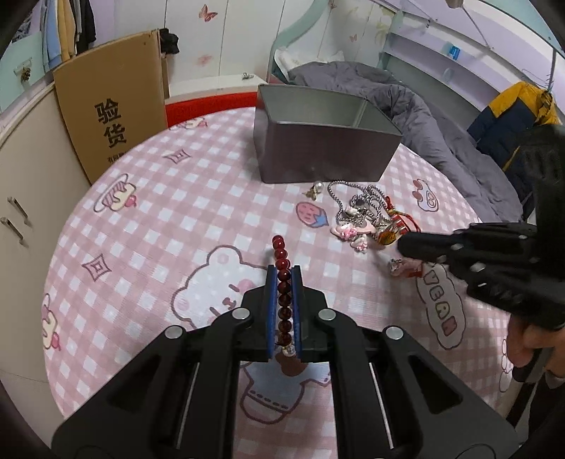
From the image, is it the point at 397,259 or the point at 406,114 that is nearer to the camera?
the point at 397,259

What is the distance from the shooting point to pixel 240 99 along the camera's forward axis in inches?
46.17

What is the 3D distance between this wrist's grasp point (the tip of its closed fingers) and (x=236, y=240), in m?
0.055

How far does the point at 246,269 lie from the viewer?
15.5cm

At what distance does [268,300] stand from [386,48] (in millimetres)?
2410

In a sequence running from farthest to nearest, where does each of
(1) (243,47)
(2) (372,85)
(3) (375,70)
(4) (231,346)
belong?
(3) (375,70)
(1) (243,47)
(2) (372,85)
(4) (231,346)

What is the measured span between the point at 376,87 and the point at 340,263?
4.044 feet

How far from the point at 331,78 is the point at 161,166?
1.324 m

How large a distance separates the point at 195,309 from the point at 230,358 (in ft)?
0.282

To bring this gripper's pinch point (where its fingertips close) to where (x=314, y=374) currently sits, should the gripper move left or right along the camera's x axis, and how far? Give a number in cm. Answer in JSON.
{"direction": "right", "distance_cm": 2.0}

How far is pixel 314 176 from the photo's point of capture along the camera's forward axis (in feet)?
0.712

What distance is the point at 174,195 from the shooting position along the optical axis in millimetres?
184

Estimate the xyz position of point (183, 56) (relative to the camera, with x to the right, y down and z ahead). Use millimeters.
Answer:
(-669, -1070, 1032)

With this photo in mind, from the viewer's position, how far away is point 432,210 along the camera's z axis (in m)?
0.234

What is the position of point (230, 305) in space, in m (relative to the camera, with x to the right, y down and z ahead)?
(-0.037, 0.059, 0.137)

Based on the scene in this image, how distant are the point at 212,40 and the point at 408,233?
1.591m

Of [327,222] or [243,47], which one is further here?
[243,47]

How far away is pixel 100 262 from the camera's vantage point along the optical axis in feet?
0.424

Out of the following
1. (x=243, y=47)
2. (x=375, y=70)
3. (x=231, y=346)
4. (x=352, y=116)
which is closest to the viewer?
(x=231, y=346)

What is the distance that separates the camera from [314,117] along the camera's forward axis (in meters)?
0.258

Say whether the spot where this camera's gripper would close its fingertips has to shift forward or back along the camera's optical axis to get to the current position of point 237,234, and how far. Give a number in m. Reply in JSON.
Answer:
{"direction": "forward", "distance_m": 0.041}

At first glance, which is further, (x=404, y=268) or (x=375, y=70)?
(x=375, y=70)

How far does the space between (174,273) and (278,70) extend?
5.190 ft

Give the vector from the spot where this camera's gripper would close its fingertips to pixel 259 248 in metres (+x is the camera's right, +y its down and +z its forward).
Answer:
(-0.019, -0.011, 0.037)

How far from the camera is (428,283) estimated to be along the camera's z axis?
169 millimetres

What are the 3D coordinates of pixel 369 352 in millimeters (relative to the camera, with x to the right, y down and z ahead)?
(31, 49, 64)

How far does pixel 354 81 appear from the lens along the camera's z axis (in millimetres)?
1142
